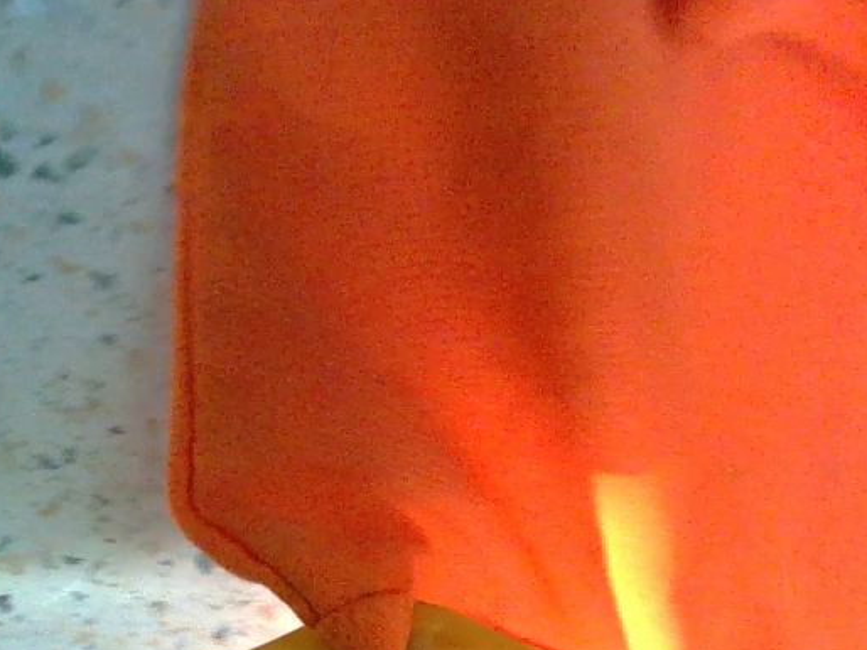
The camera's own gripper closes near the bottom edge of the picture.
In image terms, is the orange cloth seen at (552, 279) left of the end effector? No
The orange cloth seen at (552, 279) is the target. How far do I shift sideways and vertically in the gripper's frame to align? Right by 2.4 centimeters, up by 4.3 centimeters
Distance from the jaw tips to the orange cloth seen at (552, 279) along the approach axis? 3.2 centimeters
